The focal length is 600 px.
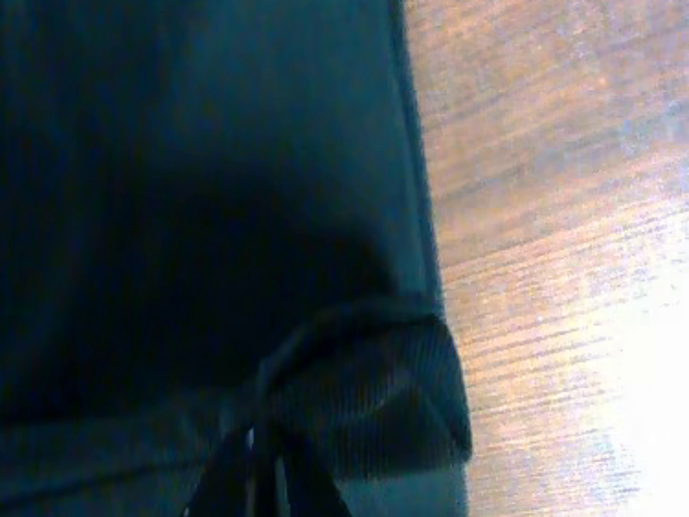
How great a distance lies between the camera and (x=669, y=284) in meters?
0.123

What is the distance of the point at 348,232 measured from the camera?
0.449ft

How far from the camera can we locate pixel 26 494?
162mm

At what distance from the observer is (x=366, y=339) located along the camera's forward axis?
0.444 feet

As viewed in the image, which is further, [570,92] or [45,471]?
[45,471]

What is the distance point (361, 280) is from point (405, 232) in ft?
0.048

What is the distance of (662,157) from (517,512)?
8.0 centimetres

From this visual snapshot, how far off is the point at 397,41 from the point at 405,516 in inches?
4.13

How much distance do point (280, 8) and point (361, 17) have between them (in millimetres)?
18

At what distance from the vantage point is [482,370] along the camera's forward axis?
134 millimetres

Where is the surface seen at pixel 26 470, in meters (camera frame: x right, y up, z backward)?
(-0.091, -0.061, -0.162)

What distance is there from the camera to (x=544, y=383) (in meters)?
0.132

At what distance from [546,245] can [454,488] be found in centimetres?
5.8

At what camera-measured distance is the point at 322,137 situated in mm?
135

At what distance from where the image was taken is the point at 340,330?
13.6 cm

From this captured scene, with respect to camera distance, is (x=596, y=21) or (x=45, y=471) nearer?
(x=596, y=21)

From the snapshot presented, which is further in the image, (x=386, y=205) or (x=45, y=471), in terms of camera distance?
(x=45, y=471)

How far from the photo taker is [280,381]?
0.135m

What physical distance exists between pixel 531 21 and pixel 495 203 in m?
0.036

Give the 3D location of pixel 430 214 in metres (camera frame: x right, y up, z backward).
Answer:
(0.018, 0.010, -0.133)

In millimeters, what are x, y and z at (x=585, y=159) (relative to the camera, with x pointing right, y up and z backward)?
(47, 20, -123)
